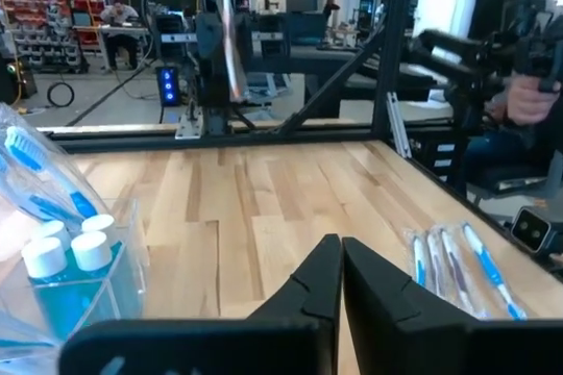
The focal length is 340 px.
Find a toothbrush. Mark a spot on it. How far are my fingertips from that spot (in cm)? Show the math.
Where the fingertips would meet: pixel (341, 249), depth: about 11.0 cm
Toothbrush: pixel (28, 151), depth: about 22.1 cm
Ahead = object depth - fingertip depth = 22.1 - 11.0 = 11.1 cm
Right of the fingertips: about -19.7 cm
Down from the fingertips: about -4.5 cm
Total distance = sqrt(ahead^2 + right^2 + down^2) = sqrt(11.1^2 + (-19.7)^2 + (-4.5)^2) = 23.1 cm
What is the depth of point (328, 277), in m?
0.07
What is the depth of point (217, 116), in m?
0.68
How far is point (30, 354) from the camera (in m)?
0.20
